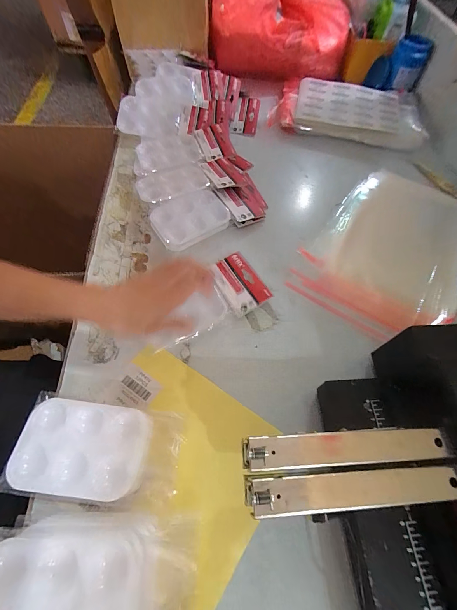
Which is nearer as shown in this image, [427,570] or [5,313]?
[427,570]

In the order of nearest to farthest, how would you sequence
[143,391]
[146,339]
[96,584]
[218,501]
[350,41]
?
1. [96,584]
2. [218,501]
3. [143,391]
4. [146,339]
5. [350,41]

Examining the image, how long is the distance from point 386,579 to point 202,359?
287 mm

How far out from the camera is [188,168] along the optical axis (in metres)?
0.529

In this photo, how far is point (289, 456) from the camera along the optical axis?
0.681 ft

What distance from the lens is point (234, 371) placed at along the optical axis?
14.10 inches

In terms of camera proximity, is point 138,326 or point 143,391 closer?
point 138,326

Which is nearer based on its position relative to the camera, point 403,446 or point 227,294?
point 403,446

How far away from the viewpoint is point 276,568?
0.253 meters

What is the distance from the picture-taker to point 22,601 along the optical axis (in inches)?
7.76

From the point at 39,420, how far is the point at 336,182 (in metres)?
0.626

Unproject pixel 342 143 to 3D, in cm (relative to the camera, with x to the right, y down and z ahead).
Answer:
(26.5, -37.0, 61.9)

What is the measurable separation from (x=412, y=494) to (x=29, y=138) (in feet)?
3.124

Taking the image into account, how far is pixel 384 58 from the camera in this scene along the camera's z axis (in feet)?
2.198

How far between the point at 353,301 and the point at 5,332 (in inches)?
25.03

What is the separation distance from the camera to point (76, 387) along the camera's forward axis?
34.2cm

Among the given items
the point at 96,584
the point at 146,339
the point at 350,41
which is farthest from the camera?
the point at 350,41

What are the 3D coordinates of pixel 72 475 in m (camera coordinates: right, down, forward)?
(-0.153, 0.169, 0.255)

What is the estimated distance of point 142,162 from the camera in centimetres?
54.4

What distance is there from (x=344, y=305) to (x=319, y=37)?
64.7 centimetres

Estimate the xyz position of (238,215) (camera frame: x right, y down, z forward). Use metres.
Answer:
(0.018, -0.154, 0.468)

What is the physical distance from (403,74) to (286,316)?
69.8 cm

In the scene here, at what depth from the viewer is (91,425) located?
280 millimetres
